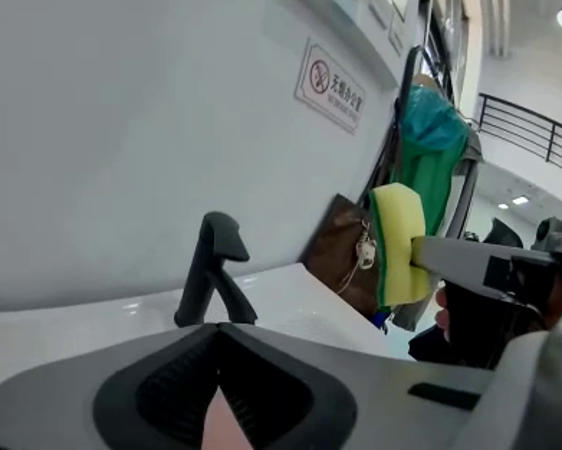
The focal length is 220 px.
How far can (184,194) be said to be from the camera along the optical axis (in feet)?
0.957

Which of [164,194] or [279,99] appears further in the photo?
[279,99]

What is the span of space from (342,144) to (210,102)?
0.371m

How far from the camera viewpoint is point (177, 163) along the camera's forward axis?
10.29 inches

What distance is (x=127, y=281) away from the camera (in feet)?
0.905

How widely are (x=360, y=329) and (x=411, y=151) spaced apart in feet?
1.893

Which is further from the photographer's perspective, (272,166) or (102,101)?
(272,166)

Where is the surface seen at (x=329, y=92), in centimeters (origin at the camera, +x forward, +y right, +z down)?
(42.4, 11.4, -27.1)

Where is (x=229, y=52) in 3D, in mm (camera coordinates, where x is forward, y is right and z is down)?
(243, -56, -236)

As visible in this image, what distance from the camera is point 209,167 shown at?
0.301 metres

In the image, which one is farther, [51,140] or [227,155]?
[227,155]

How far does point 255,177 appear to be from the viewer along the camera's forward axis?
0.377 m

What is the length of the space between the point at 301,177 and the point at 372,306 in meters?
0.506

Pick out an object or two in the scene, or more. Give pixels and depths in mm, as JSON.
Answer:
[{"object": "yellow-and-green sponge", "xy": [397, 245], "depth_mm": 163}]

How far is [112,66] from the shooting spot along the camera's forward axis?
15.1 cm

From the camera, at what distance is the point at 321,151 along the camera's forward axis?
484 mm

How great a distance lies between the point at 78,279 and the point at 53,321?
68 mm

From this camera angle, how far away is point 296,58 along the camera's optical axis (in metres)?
0.329
